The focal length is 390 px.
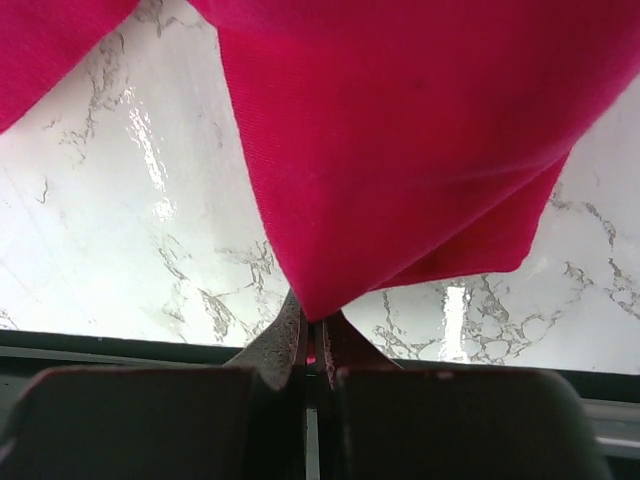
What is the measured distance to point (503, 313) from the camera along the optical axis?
0.455ft

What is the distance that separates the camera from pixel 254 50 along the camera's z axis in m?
0.099

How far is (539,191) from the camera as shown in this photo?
111mm

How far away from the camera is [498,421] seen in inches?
1.23

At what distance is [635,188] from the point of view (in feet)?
0.355

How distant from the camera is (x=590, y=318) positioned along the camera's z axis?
0.435 ft

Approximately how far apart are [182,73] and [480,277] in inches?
4.58

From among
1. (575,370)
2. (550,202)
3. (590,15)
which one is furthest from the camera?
(575,370)

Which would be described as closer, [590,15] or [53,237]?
[590,15]

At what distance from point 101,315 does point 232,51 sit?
145 mm

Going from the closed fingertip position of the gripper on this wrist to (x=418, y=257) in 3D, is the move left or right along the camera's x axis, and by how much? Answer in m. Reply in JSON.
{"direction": "right", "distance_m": 0.032}

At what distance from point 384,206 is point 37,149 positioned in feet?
0.425

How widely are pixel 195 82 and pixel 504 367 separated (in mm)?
150

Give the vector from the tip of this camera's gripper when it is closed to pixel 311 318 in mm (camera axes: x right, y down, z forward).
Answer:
(0, 1, -41)

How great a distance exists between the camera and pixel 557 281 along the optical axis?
0.128 metres

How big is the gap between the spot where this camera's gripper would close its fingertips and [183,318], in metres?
0.066

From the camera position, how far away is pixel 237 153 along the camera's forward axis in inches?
5.03

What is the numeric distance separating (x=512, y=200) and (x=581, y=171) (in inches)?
0.78

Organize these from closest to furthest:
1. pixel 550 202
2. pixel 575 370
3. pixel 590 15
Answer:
pixel 590 15 → pixel 550 202 → pixel 575 370

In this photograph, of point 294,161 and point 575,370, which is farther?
point 575,370

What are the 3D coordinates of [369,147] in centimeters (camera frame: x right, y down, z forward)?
(1.3, -2.5, 10.3)

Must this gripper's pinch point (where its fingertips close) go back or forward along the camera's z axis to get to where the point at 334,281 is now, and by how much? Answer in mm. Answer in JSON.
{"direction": "back", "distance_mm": 32}

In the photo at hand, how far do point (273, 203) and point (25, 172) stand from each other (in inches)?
4.22

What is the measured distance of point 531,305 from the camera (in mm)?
135

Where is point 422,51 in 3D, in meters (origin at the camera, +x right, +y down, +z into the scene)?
(0.025, -0.046, 0.094)

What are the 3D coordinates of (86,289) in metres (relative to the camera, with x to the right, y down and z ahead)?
(-0.107, 0.022, 0.179)
